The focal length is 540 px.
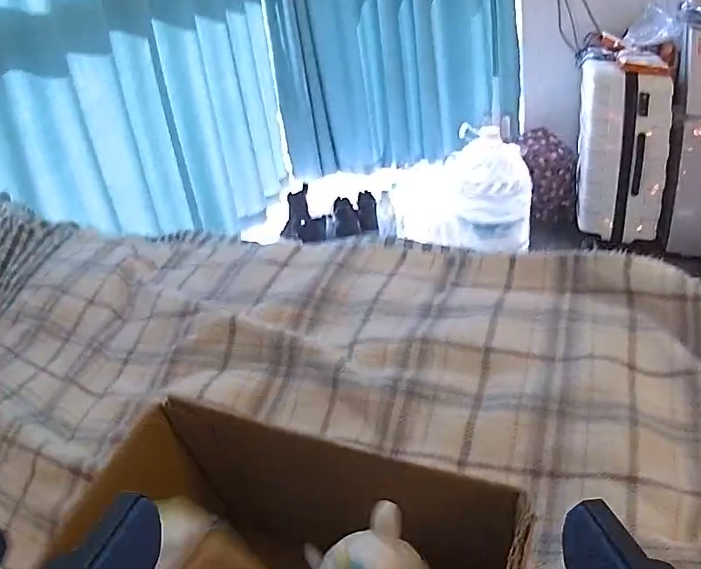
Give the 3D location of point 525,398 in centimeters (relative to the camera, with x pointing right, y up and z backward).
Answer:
(11.3, -7.2, -32.9)

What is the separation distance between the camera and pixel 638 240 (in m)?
1.66

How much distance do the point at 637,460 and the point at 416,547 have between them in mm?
148

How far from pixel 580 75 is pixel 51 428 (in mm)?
2009

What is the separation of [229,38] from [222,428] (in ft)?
5.79

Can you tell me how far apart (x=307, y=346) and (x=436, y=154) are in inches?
78.15

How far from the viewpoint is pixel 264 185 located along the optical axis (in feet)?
6.70

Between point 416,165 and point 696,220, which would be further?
point 416,165

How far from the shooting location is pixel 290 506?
259 mm

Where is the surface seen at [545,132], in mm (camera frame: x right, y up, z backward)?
(686, 559, -1791)

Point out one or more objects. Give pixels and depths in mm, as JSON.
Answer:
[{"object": "plaid blanket", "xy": [627, 394], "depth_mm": 312}]

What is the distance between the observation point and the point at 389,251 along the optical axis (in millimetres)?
503

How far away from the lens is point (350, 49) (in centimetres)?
208.1

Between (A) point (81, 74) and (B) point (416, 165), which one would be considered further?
(B) point (416, 165)

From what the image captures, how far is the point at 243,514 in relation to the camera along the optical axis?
0.29 metres

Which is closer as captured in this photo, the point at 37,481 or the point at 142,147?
the point at 37,481

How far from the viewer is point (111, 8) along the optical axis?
116.5 cm

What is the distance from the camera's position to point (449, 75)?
2054 mm
